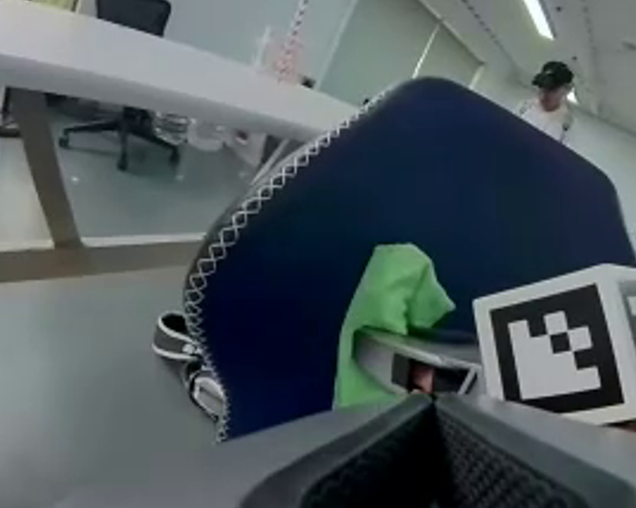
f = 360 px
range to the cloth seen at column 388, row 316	10.0in.
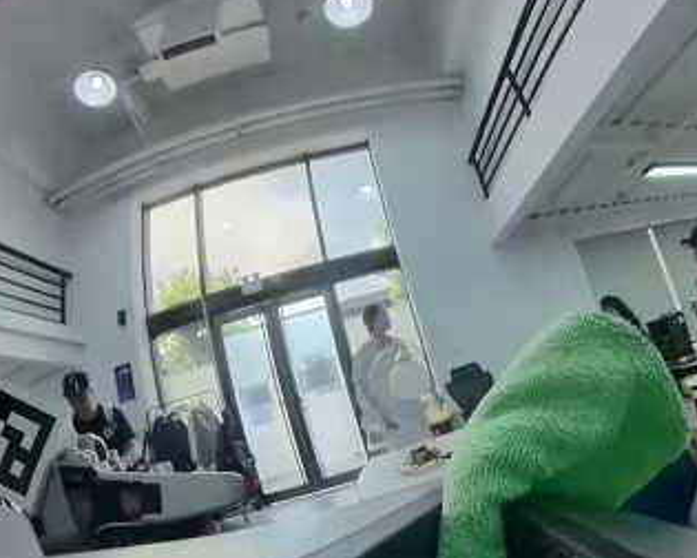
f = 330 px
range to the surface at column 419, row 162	177.3in.
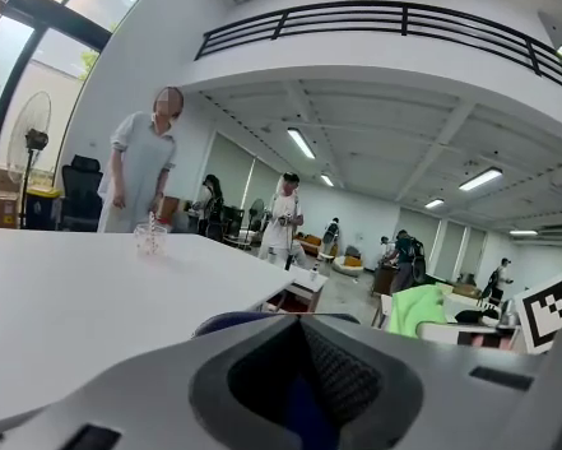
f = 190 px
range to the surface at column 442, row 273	168.1in.
